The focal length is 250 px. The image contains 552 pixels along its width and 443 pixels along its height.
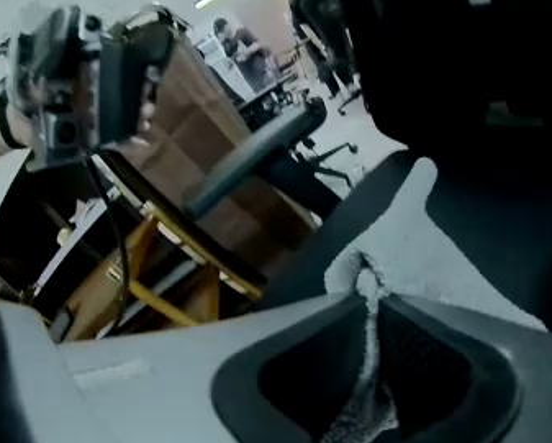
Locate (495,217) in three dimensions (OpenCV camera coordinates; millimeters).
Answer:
(271, 8, 232)

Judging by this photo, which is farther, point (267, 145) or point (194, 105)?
point (194, 105)

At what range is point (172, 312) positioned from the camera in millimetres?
514

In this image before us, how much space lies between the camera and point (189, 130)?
0.635 meters

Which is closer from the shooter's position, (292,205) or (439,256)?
(439,256)

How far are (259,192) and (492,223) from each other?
612mm

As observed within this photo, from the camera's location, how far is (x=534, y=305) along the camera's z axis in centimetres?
15.3

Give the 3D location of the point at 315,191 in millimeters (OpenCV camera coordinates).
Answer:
(69, -54, 449)

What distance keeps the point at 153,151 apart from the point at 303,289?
50.3 centimetres

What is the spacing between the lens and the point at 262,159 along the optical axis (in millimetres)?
388

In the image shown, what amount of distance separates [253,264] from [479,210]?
0.682 metres

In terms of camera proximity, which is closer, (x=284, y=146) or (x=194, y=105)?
(x=284, y=146)

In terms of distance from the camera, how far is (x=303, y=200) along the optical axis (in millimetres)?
448

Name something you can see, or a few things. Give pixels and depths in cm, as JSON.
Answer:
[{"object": "single pale grey cloth", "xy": [426, 240], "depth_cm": 10.5}]

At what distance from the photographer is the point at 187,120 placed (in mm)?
620

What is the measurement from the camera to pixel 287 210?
79.4cm

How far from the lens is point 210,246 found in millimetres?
752

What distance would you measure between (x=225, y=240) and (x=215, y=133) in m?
0.303
